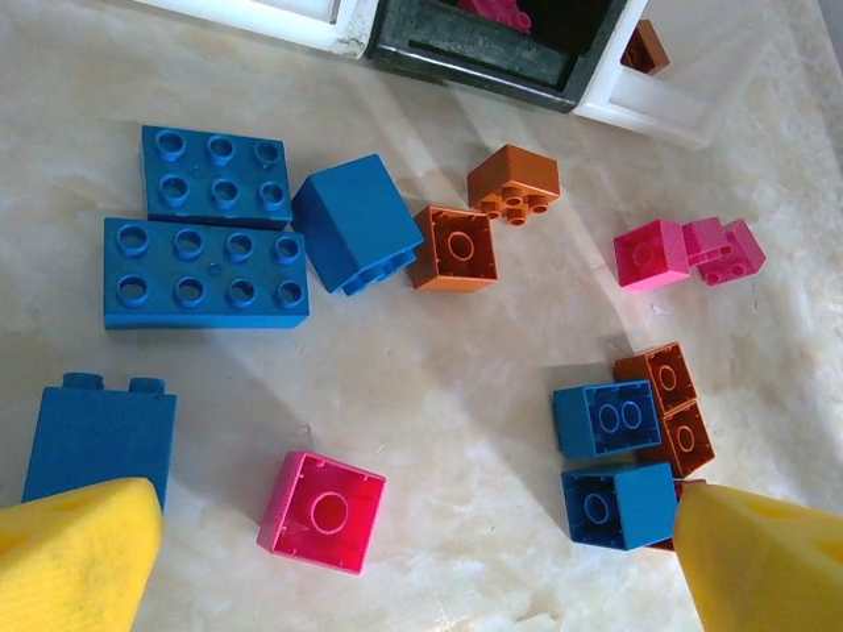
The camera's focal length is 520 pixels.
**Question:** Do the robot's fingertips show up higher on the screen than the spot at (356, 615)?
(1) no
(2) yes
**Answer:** 2

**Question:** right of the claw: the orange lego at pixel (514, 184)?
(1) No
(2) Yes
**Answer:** 2

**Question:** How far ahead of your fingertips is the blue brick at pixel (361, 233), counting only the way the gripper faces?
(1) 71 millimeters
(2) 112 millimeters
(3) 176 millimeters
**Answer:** 2

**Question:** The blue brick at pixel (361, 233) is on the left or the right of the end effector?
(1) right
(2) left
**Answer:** 2

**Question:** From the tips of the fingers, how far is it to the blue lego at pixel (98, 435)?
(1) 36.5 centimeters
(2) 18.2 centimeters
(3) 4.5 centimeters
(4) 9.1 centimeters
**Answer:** 4

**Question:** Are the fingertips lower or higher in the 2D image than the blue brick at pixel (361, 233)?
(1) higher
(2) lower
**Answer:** 2

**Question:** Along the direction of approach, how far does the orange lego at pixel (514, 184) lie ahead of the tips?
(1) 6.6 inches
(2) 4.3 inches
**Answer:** 1

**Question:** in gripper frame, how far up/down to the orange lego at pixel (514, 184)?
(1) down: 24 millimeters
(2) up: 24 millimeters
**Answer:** 2

